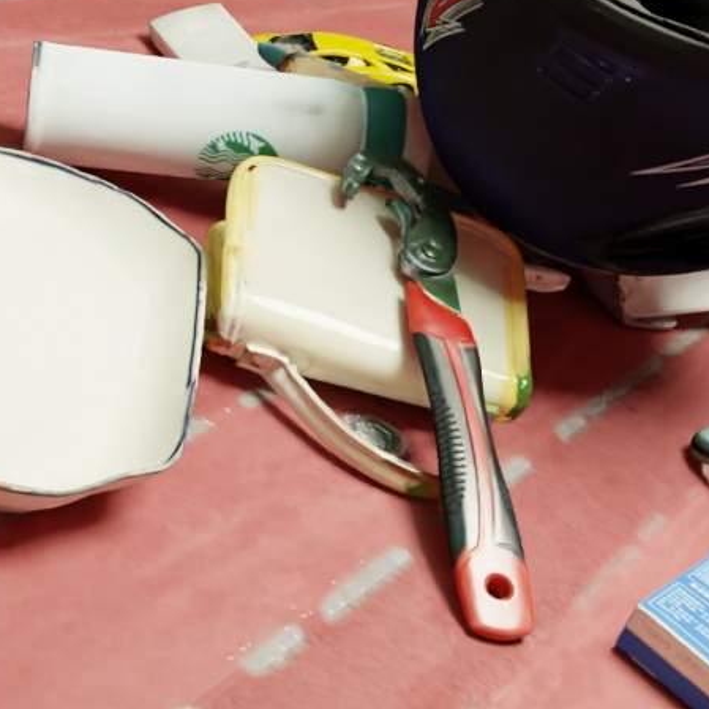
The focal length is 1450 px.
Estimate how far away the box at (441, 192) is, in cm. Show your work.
Edges: (266, 43), (475, 215)
Physical span parallel to the image plane ≈ 17.0 cm
Apparent span = √((475 − 266)² + (215 − 43)²) = 271 px
Depth = focal length × physical span / apparent span = 1450 × 17.0 / 271 = 91.0 cm
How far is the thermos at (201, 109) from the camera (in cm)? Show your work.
Edges: (26, 101), (430, 152)
Physical span parallel to the image plane ≈ 22.8 cm
Apparent span = √((430 − 26)² + (152 − 101)²) = 407 px
Depth = focal length × physical span / apparent span = 1450 × 22.8 / 407 = 81.2 cm
